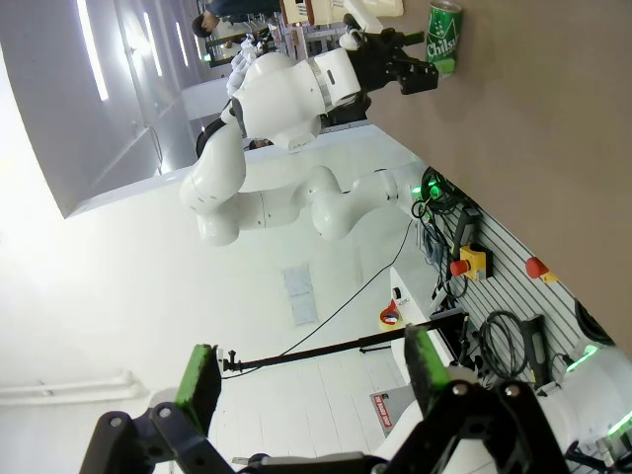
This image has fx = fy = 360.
<question>Which of these two is further from the camera: the point at column 157, row 92, the point at column 248, row 308?</question>
<answer>the point at column 157, row 92</answer>
<question>From this vantage point, how far off is the point at column 115, row 105?</question>
<answer>roughly 3.18 metres</answer>
<question>Estimate the camera's range to the point at column 134, row 294.</question>
<answer>roughly 2.37 metres</answer>
<question>In this picture, how far from the camera is the point at column 152, row 272?</question>
<answer>roughly 2.30 metres</answer>
<question>is the point at column 70, row 286 nearer to camera compared to the point at column 154, row 91</question>
<answer>yes</answer>
<question>How far is the point at column 154, row 91 located from the point at column 134, row 294?</question>
<answer>roughly 3.58 metres</answer>
<question>how far is the point at column 115, row 105 from the point at column 152, row 272 in real life</question>
<answer>roughly 2.16 metres</answer>
<question>What is the Euclidean distance between the point at column 248, row 308 and the point at column 157, row 92?</question>
<answer>roughly 3.99 metres</answer>
